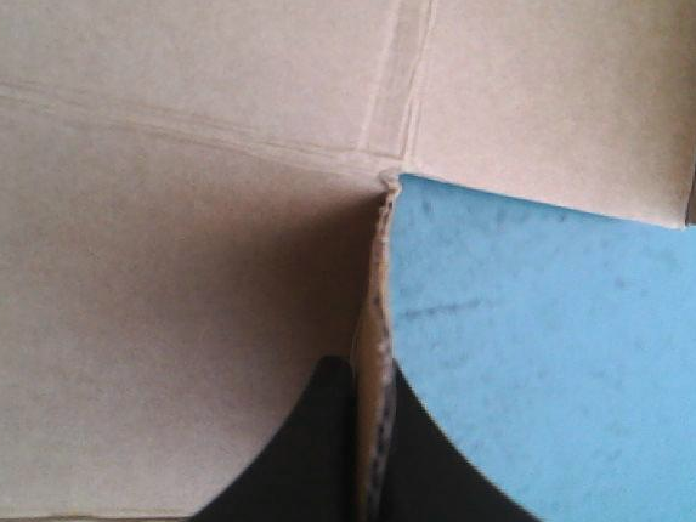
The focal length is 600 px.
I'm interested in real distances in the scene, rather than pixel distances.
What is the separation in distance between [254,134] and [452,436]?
113mm

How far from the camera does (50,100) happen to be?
0.457ft

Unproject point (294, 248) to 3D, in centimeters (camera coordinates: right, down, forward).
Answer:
(-1.5, -0.4, 16.4)

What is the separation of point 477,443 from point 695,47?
0.480ft

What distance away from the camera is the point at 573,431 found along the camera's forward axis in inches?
8.30

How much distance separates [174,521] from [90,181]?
0.312 ft

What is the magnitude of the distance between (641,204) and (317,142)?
0.369ft

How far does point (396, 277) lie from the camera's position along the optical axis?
17.7cm

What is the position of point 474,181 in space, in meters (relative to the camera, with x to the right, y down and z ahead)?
(0.037, -0.024, 0.177)

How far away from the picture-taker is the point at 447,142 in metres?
0.172

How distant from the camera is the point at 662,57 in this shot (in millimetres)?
190

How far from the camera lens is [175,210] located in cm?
15.3

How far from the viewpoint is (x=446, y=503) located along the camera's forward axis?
7.2 centimetres

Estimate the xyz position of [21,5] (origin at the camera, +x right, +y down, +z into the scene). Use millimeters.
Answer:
(-73, -57, 134)

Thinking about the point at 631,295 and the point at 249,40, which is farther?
the point at 631,295

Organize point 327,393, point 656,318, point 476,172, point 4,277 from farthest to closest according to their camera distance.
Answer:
1. point 656,318
2. point 476,172
3. point 4,277
4. point 327,393

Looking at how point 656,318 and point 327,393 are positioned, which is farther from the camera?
point 656,318

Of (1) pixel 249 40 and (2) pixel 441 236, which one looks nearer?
(1) pixel 249 40

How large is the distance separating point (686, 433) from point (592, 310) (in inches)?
2.80

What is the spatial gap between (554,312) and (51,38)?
0.163 meters

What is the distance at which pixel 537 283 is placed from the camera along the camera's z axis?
7.63 inches

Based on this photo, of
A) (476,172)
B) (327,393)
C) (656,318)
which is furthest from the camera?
(656,318)

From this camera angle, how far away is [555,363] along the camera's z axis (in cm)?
20.3
